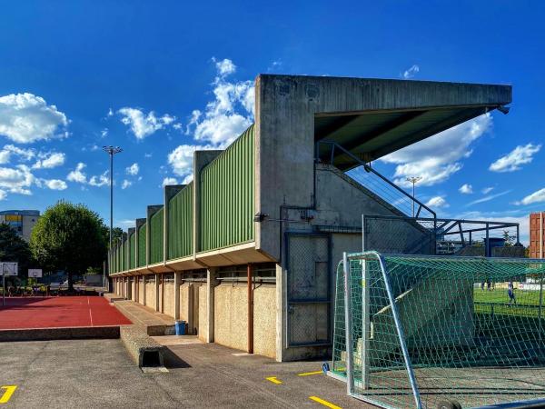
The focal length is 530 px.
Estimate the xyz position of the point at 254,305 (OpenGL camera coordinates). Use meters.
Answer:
(-0.52, -2.95, -15.48)

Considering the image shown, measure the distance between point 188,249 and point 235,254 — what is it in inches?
259

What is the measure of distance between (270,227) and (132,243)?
33441mm

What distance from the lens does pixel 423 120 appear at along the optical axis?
658 inches

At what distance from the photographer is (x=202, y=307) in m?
20.8

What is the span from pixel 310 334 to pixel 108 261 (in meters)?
65.0

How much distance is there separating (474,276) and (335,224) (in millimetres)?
3722

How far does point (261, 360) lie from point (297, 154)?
17.9 ft

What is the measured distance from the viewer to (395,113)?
1556 cm

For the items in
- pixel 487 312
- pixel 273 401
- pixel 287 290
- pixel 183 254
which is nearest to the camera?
pixel 273 401

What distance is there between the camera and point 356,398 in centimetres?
925

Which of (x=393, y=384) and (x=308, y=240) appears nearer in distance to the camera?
(x=393, y=384)

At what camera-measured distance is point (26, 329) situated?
1858 centimetres

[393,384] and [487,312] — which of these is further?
[487,312]

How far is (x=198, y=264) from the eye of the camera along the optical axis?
20609 mm

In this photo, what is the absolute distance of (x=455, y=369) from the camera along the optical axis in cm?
1191

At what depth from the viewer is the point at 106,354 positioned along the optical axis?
15.4 metres

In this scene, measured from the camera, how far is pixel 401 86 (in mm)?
14766

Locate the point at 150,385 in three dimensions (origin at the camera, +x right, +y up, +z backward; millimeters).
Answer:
(-2453, -3639, -10664)

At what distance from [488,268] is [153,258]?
77.5 feet

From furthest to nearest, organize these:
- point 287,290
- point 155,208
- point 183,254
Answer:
1. point 155,208
2. point 183,254
3. point 287,290

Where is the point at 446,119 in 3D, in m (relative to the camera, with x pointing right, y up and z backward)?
(5.46, 2.66, -16.66)
